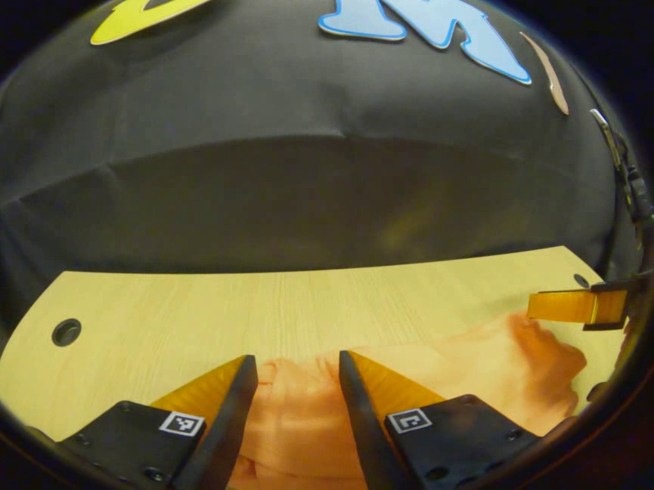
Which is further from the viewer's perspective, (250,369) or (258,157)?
(258,157)

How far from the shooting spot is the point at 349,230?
29.4 centimetres

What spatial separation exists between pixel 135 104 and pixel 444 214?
1.429 feet

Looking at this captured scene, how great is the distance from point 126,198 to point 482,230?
51.0 cm

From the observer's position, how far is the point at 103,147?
0.188m

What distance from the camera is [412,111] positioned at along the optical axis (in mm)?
239

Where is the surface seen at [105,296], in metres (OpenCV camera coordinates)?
(-0.290, 0.079, 0.213)

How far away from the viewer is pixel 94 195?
214 millimetres

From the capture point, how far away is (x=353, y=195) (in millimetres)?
275

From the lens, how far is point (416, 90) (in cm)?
22.7

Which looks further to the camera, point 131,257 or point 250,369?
point 131,257

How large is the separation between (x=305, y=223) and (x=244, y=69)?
22.5 cm

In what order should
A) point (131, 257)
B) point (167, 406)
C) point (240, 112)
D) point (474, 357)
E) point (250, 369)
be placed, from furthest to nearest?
point (131, 257)
point (240, 112)
point (474, 357)
point (250, 369)
point (167, 406)

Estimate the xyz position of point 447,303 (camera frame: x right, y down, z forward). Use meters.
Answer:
(0.141, 0.075, 0.249)

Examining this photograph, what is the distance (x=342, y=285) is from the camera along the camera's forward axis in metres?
0.280

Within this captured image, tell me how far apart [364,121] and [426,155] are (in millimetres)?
90

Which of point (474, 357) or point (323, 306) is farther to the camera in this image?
point (323, 306)

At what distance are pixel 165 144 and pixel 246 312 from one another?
237mm

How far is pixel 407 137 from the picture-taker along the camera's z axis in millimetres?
252

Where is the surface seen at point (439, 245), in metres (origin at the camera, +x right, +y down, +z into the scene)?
(0.161, 0.000, 0.319)

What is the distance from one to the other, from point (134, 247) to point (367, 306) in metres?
0.321

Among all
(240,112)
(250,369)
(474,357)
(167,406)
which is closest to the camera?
(167,406)

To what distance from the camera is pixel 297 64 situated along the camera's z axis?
0.653 feet
